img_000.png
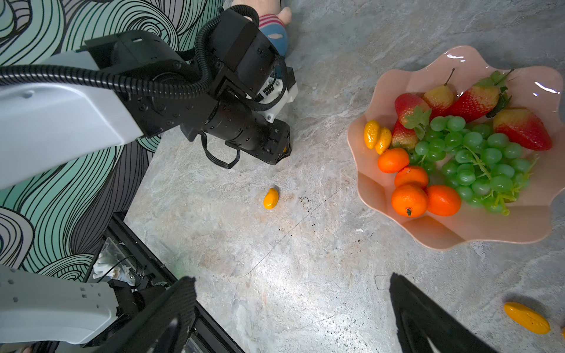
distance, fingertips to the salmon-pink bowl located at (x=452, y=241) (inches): 9.7
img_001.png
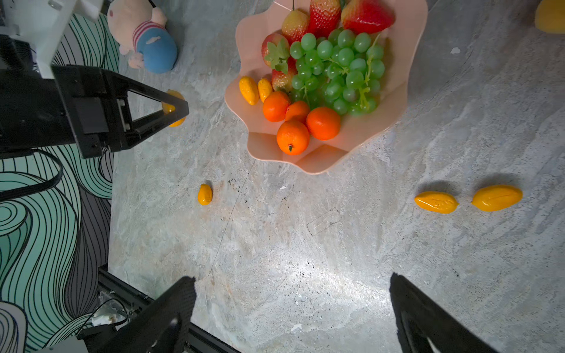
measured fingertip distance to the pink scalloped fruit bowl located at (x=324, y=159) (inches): 6.5
